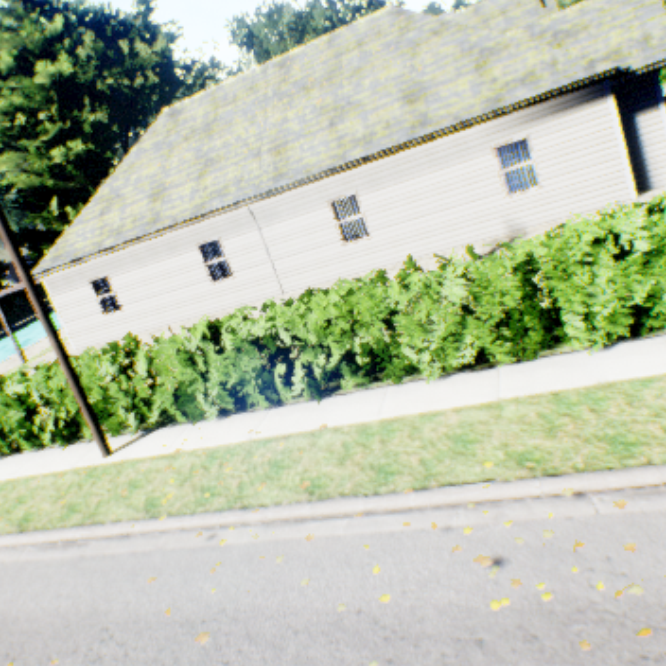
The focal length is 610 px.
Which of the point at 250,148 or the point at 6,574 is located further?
the point at 250,148

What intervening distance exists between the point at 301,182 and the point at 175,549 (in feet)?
42.5

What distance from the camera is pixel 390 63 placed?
63.8 feet

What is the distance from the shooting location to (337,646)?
5650mm

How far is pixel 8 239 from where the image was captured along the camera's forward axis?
10.1 m

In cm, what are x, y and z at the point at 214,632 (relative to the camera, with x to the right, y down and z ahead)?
(-124, 303, 626)

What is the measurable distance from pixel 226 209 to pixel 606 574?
1647 centimetres

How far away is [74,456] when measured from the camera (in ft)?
39.3

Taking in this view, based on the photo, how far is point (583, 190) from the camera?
676 inches

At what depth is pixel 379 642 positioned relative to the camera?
556cm

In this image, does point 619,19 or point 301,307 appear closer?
point 301,307

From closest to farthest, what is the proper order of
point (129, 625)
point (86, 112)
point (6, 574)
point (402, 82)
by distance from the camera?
point (129, 625), point (6, 574), point (402, 82), point (86, 112)

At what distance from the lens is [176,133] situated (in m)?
23.0

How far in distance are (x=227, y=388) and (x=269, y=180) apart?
30.8 feet

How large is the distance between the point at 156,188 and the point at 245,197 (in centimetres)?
459

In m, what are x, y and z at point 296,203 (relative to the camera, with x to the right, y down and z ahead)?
(-1.27, -4.22, 19.19)

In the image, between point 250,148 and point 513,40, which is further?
point 250,148

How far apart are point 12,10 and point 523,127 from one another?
45469mm

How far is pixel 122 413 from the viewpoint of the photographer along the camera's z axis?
12.0 m

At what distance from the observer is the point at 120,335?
2287cm

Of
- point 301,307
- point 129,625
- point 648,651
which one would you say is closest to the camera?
point 648,651

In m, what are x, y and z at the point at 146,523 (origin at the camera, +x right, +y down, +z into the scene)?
(-2.69, 2.68, 8.55)

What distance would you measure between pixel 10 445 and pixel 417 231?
12.6 meters
